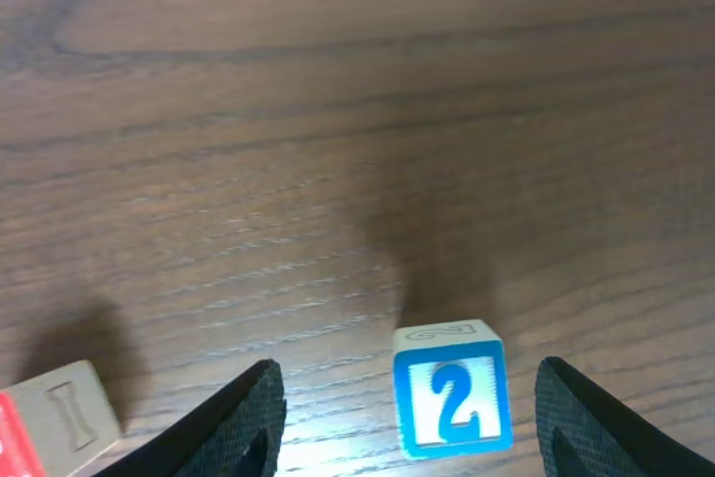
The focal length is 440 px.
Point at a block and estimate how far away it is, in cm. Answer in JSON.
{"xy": [454, 418], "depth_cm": 11.0}
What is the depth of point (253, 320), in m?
0.145
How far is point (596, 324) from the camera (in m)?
0.146
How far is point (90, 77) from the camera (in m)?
0.145
